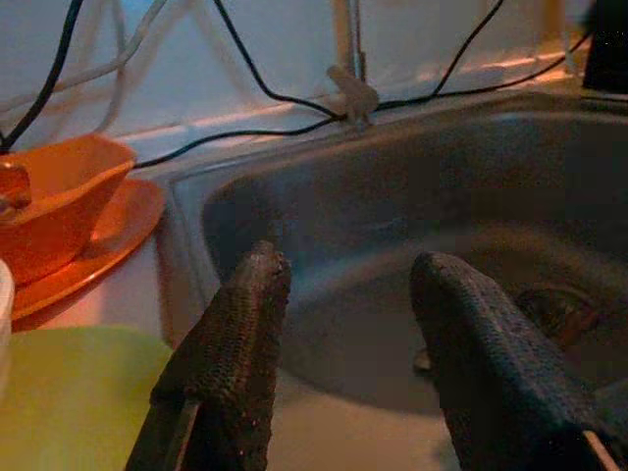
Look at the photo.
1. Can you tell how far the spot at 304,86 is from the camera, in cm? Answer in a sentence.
Looking through the camera, the spot at 304,86 is about 50.6 cm away.
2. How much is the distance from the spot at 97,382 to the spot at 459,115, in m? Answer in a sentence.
The actual distance between the spot at 97,382 and the spot at 459,115 is close to 0.501 m.
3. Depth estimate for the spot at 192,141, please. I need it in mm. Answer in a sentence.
In camera coordinates, the spot at 192,141 has a depth of 474 mm.
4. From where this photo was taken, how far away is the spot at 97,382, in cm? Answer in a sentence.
In camera coordinates, the spot at 97,382 has a depth of 16.1 cm.
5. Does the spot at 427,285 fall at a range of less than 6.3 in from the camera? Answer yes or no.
yes
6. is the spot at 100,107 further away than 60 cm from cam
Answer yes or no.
no
